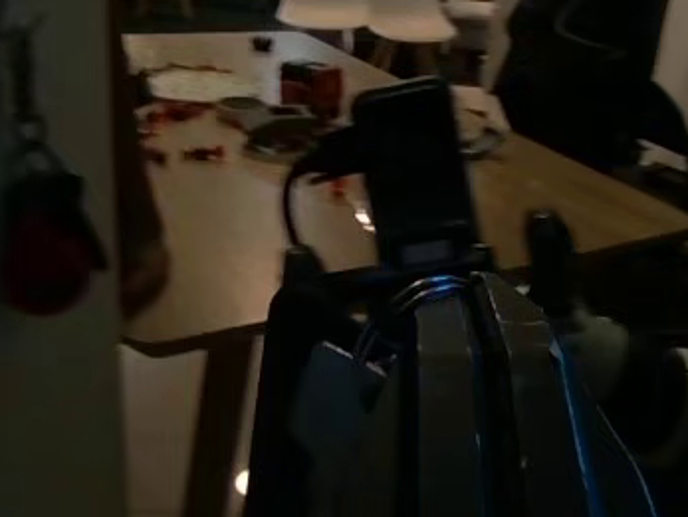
(1) So how far away from us is the spot at pixel (x=514, y=313) in this picture, in metres? Just the number.
Solution: 0.096
(2) In this image, which is closer: the spot at pixel (x=492, y=387) or the spot at pixel (x=365, y=70)?
Solution: spot at pixel (x=492, y=387)
(3) What's the depth of the spot at pixel (x=215, y=321) in this frame, in metres? Just the number.
Solution: 0.651
(4) From this vantage point, how far off is the spot at pixel (x=474, y=395), in metres? Just the number.
Solution: 0.083
(5) Let me know the depth of the spot at pixel (x=292, y=92). Use metres. Just the number.
Solution: 1.063
(6) Distance from the spot at pixel (x=179, y=175) to the spot at pixel (x=365, y=70), in metres? Just the number.
Solution: 0.537
